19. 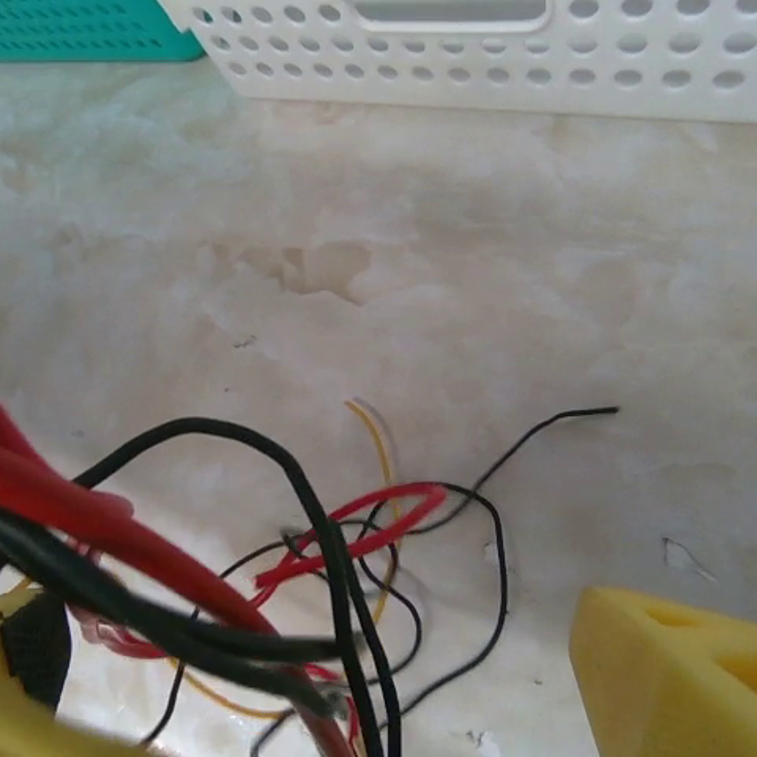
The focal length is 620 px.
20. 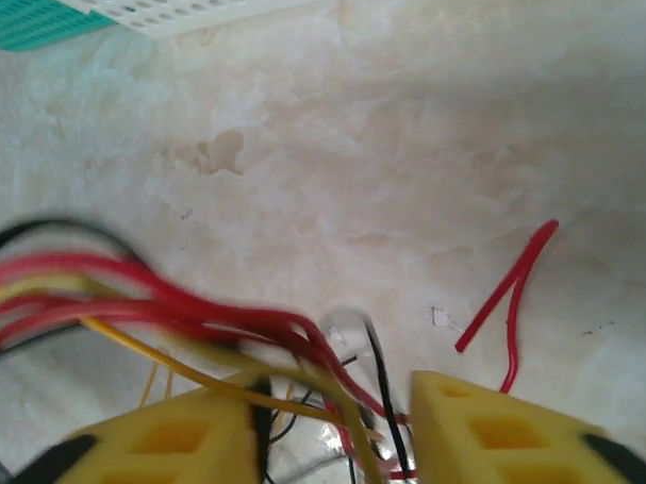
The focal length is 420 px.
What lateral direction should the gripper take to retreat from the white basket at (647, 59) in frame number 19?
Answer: Left.
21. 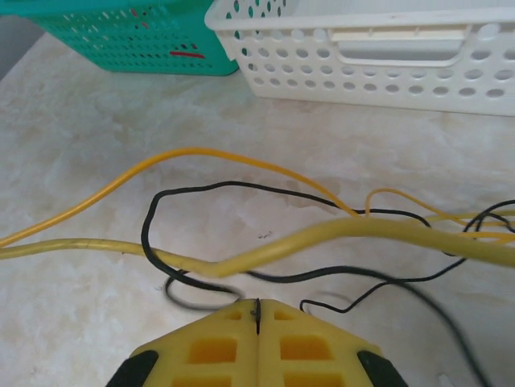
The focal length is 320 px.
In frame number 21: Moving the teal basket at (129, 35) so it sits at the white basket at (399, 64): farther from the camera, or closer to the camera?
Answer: Closer.
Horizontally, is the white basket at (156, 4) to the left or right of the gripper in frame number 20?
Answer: Left.
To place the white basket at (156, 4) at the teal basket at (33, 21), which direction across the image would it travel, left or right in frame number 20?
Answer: Left.
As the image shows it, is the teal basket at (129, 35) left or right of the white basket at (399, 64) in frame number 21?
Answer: Left.
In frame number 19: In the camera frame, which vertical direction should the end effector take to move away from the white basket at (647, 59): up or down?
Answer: Down.
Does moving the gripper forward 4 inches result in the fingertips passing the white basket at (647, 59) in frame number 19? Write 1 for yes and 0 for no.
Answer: 0
